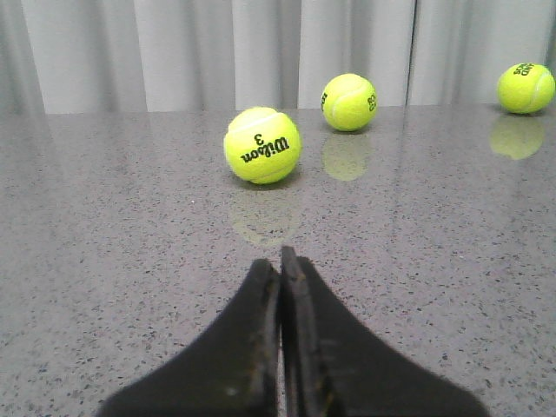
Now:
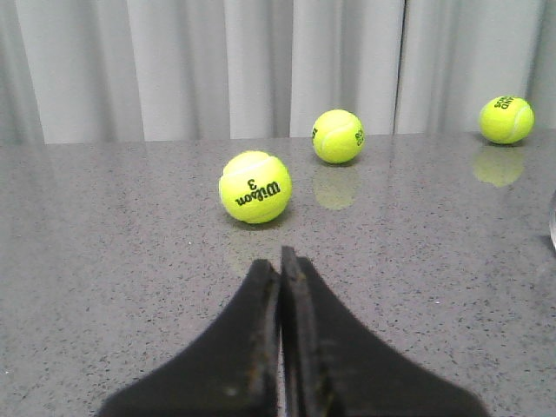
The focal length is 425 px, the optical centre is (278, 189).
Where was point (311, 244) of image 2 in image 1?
[322, 203]
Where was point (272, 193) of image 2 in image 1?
[280, 149]
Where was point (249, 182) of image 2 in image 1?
[256, 136]
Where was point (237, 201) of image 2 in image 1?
[243, 157]
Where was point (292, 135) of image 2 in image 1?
[300, 107]
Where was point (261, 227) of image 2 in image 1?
[268, 187]
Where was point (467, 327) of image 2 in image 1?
[495, 279]
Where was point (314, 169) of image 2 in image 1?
[323, 137]
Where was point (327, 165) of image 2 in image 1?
[338, 132]
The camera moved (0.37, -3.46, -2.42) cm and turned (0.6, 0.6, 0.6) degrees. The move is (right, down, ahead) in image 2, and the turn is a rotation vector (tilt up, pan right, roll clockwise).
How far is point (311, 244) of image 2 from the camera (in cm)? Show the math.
Match in image 1: (322, 203)
Lens distortion: small
Corrected for the turn = (322, 203) rotated by (-0.6, -0.6, -0.6) degrees = (318, 207)
Parallax in y = 207 - 244 = -37 px
Pixels from centre = 207 - 189 = 18 px
Depth = (focal length · move down - pixels from centre · move ahead) / parallax = (425 · (-3.46) - 18 · (-2.42)) / (-37) = (-1470.5 - (-43.56)) / (-37) = -1426.94 / (-37) = 38.6 cm
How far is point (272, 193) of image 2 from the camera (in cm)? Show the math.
Match in image 1: (280, 149)
Lens distortion: small
Corrected for the turn = (280, 149) rotated by (-0.6, -0.6, -0.6) degrees = (275, 153)
Parallax in y = 153 - 193 = -40 px
Pixels from centre = 153 - 189 = -36 px
Depth = (focal length · move down - pixels from centre · move ahead) / parallax = (425 · (-3.46) - (-36) · (-2.42)) / (-40) = (-1470.5 - 87.12) / (-40) = -1557.62 / (-40) = 38.9 cm
